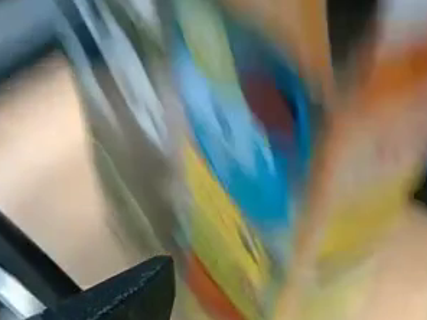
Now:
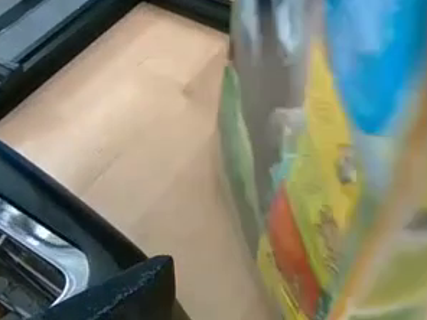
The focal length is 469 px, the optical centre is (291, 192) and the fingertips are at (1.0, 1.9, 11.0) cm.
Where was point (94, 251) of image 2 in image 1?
[26, 276]
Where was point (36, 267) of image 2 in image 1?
out of view
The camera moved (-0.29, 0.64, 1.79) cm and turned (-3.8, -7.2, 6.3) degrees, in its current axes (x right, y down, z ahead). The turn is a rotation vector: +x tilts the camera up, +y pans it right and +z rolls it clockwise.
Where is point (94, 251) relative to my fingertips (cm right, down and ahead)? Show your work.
Match in image 1: (26, 276)
Lens distortion: small
Corrected for the turn = (26, 276) rotated by (3.8, 7.2, -6.3) degrees = (109, 264)
Parallax in x = 109 - 94 = 15 px
Pixels from centre = 109 - 291 = -182 px
Depth = (focal length * move right - pixels from centre * move ahead) / parallax = (469 * (-0.29) - (-182) * 1.79) / 15 = (-136.01 - (-325.78)) / 15 = 189.77 / 15 = 12.7 cm
Right of the camera = (x - centre x) * depth / focal length = (94 - 291) * 12.7 / 469 = -5.3 cm
Down from the camera = (y - centre y) * depth / focal length = (251 - 192) * 12.7 / 469 = 1.6 cm
From the fingertips = (right, down, depth) - fingertips = (-5.3, 1.6, 12.7) - (1.0, 1.9, 11.0) = (-6.3, -0.3, 1.7) cm
Between the fingers? no
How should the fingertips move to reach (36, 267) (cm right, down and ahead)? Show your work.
Match in image 1: out of view, so can't triangulate
Depth ~ 12.7 cm
Right of the camera = (x - centre x) * depth / focal length = (36 - 291) * 12.7 / 469 = -6.9 cm
Down from the camera = (y - centre y) * depth / focal length = (267 - 192) * 12.7 / 469 = 2.0 cm
From the fingertips = (right, down, depth) - fingertips = (-6.9, 2.0, 12.7) - (1.0, 1.9, 11.0) = (-7.9, 0.1, 1.7) cm
Between the fingers? no
